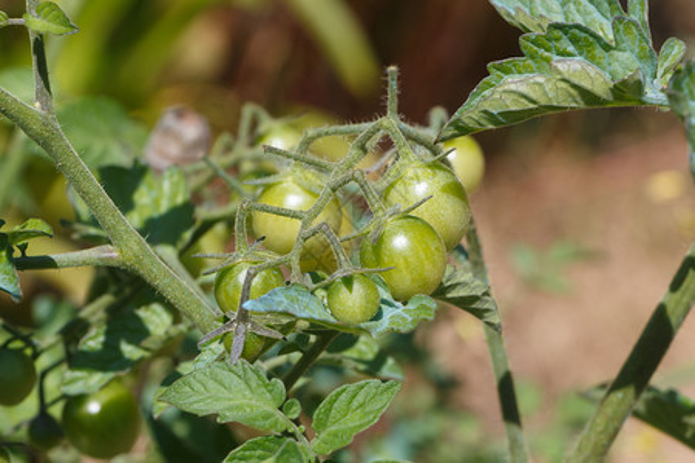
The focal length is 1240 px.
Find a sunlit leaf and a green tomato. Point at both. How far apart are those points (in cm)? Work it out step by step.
Sunlit leaf: at (567, 68), depth ~ 29.0 cm
Green tomato: at (440, 202), depth ~ 31.6 cm
Difference across the image ~ 4.2 cm
Depth difference = 31.6 - 29.0 = 2.6 cm
Straight-line distance = sqrt(difference across the image**2 + depth difference**2) = sqrt(4.2**2 + 2.6**2) = 4.9 cm
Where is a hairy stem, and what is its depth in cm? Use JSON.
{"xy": [71, 260], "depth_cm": 31.2}
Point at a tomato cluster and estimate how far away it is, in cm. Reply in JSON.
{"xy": [385, 235], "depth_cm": 30.4}
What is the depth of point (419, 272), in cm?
30.0
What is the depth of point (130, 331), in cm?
37.6
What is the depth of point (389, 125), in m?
0.312
